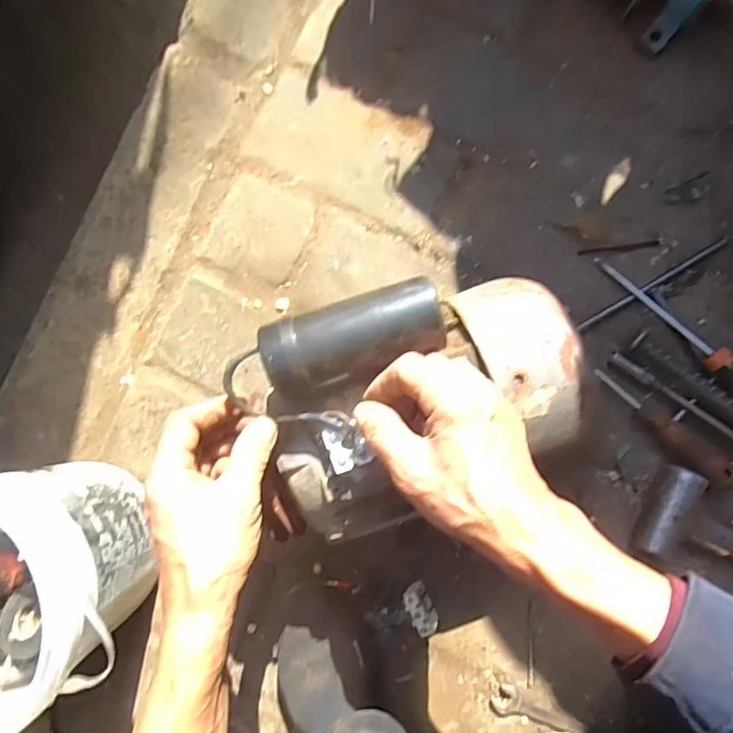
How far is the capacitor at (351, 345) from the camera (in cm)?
34.7
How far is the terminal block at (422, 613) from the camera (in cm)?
51.1
